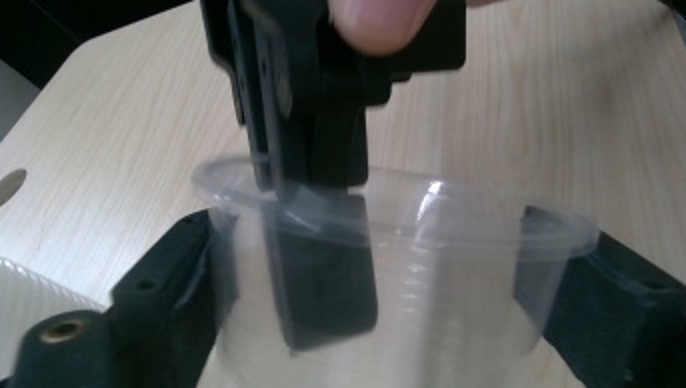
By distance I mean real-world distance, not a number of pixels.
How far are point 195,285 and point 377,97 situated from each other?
49 mm

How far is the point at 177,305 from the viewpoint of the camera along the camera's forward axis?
0.226ft

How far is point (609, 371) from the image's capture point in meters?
0.071

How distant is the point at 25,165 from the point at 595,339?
1.595 feet

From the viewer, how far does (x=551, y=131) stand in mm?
204

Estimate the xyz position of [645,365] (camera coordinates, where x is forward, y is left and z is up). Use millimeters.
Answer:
(68, -47, -27)

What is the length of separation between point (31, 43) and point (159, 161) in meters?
1.216

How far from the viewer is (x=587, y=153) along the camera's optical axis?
19.1 cm

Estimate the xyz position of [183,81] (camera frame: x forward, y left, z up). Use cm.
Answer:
(38.1, 14.1, 9.9)

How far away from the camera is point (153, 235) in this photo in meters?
0.272

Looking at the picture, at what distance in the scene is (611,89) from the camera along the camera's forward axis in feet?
0.675

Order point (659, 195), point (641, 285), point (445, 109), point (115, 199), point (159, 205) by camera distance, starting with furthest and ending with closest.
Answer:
point (115, 199)
point (159, 205)
point (445, 109)
point (659, 195)
point (641, 285)

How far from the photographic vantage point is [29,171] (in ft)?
1.301

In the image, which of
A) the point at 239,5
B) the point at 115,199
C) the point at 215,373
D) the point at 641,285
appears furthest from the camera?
the point at 115,199

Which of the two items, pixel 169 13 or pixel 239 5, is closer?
pixel 239 5

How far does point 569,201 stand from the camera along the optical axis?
181 millimetres

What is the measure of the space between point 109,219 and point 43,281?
0.425 feet

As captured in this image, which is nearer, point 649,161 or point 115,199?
point 649,161

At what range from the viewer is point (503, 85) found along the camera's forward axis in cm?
23.3

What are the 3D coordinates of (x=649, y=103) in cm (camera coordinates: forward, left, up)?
(19.4, -13.5, 4.0)

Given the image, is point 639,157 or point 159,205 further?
point 159,205

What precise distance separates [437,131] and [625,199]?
92 mm

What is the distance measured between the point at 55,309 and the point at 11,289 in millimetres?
19
